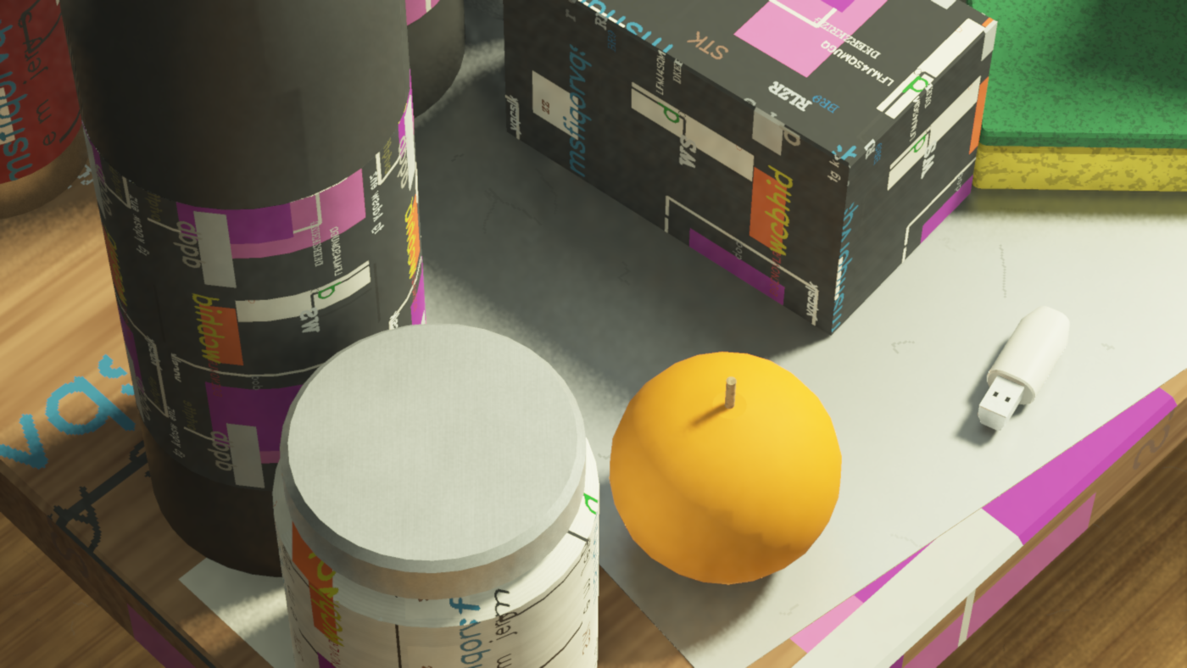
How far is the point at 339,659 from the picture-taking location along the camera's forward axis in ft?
2.365

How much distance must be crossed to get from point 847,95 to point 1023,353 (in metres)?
0.088

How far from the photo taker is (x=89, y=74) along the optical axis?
2.194 feet

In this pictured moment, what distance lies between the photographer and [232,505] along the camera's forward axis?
2.554ft

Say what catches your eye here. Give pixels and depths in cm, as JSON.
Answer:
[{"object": "plug", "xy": [1023, 364], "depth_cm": 83.1}]

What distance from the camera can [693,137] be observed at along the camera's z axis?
0.832 meters

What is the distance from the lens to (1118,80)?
0.874 m

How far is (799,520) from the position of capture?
0.769 m

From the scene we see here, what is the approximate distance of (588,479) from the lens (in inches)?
28.27

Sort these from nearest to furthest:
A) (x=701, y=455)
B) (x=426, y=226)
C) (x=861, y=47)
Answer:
1. (x=701, y=455)
2. (x=861, y=47)
3. (x=426, y=226)

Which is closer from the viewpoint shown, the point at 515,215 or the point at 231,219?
the point at 231,219

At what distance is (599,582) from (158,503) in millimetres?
119

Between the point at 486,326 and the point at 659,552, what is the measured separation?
105 mm

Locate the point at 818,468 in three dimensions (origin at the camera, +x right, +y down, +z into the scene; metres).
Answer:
(0.056, 0.034, 0.770)

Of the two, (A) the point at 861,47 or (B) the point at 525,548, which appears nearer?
(B) the point at 525,548

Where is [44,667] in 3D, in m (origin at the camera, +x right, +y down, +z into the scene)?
(-0.325, 0.197, 1.819)

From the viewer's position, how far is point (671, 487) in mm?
764

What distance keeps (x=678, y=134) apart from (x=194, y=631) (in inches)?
7.35
